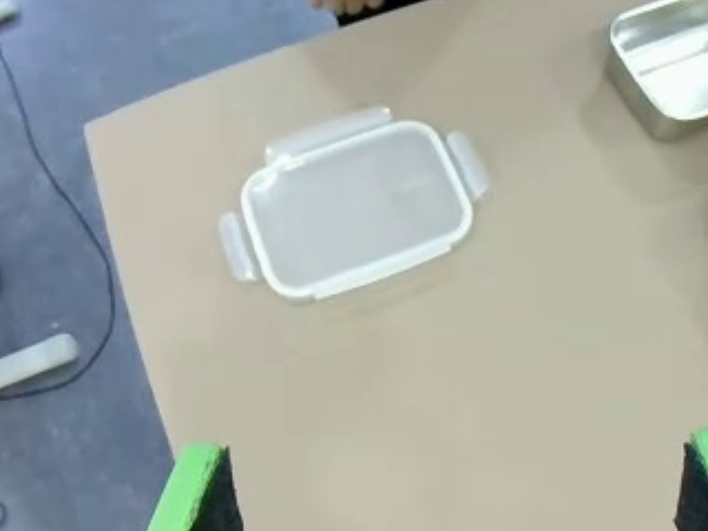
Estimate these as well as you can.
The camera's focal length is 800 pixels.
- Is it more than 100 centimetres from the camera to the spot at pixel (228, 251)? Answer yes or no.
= No
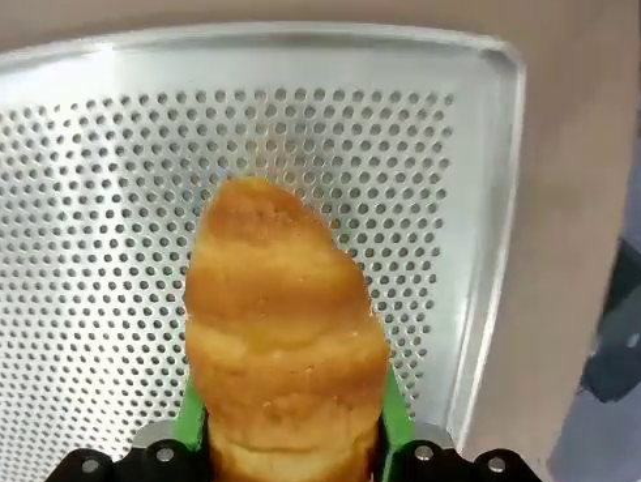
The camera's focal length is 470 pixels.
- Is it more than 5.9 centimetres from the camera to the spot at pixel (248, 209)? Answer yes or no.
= Yes
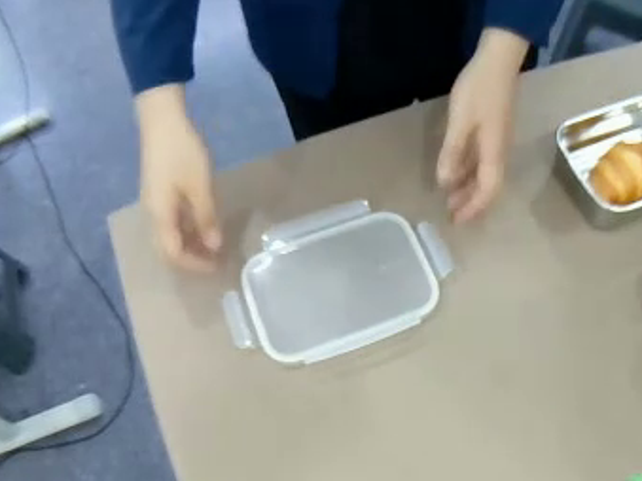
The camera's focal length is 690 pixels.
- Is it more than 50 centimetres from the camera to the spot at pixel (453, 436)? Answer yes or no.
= Yes
